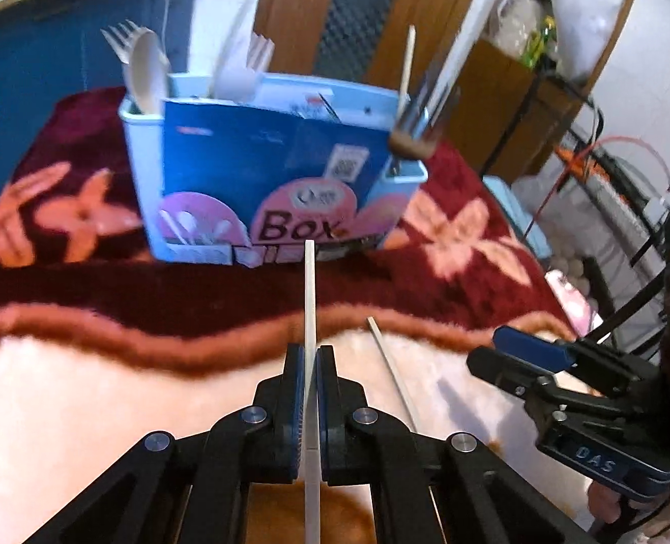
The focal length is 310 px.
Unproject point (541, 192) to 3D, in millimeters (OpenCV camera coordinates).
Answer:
(430, -163, 536)

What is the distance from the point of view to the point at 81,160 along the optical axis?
217 mm

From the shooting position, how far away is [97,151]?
230 mm

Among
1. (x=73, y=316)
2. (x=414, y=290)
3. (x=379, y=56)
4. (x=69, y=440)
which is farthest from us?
(x=379, y=56)

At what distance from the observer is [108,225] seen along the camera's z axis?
201 mm

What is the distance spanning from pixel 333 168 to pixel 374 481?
143mm

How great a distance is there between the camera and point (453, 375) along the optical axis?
0.661 feet

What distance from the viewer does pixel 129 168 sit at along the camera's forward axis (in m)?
0.229

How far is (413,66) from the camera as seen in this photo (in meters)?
1.185

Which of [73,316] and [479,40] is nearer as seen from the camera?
[73,316]

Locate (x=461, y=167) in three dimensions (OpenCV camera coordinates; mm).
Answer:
(178, -145, 398)

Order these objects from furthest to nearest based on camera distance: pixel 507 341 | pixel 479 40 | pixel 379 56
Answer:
pixel 379 56 → pixel 479 40 → pixel 507 341

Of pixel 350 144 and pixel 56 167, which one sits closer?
pixel 350 144

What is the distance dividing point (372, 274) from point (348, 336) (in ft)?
0.190

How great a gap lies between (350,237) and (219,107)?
0.129 metres

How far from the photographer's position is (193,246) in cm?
18.3

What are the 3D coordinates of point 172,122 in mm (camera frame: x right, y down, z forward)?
(-72, -68, 116)

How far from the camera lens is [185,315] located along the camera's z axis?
17.1 centimetres

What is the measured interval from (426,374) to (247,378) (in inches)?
4.54

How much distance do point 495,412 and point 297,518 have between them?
15.4cm

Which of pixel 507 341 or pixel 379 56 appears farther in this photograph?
pixel 379 56

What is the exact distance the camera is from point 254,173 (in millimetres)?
148

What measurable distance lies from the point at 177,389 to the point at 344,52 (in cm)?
145.2
